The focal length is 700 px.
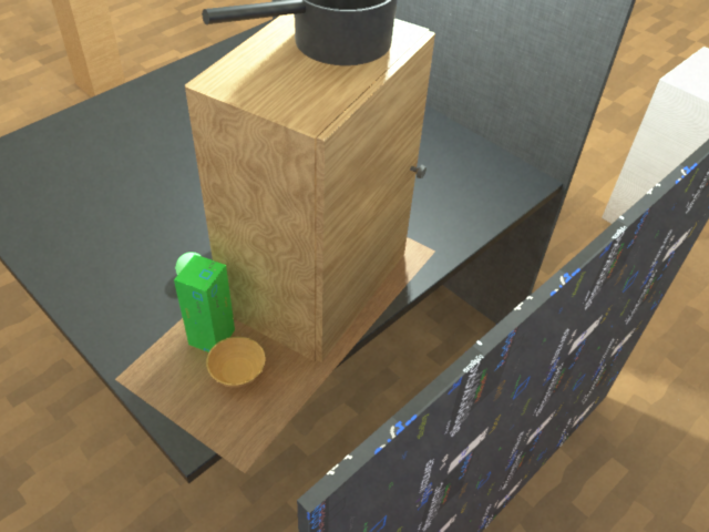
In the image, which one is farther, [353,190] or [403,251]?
[403,251]

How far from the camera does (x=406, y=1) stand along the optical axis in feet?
6.16

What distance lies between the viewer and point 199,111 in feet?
3.57

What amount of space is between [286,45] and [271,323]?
1.769 feet

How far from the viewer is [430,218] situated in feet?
5.58

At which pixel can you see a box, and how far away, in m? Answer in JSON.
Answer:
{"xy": [205, 303], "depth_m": 1.280}

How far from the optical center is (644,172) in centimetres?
244.4

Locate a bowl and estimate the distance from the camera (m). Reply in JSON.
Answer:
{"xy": [235, 361], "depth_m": 1.390}

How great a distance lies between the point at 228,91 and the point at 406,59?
0.30 m

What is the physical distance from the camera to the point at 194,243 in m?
1.61

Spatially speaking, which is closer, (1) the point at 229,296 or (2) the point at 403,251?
(1) the point at 229,296

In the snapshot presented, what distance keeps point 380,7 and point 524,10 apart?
690 millimetres

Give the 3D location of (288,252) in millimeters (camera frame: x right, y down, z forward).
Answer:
(-115, -24, 1207)

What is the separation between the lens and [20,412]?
2.01m

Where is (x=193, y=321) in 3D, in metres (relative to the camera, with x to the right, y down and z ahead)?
(-0.314, 0.109, 1.345)

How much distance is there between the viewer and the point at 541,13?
160.3cm

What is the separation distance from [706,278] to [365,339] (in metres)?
1.60

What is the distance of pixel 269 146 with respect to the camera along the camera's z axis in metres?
1.05

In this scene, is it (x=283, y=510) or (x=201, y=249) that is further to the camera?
(x=283, y=510)
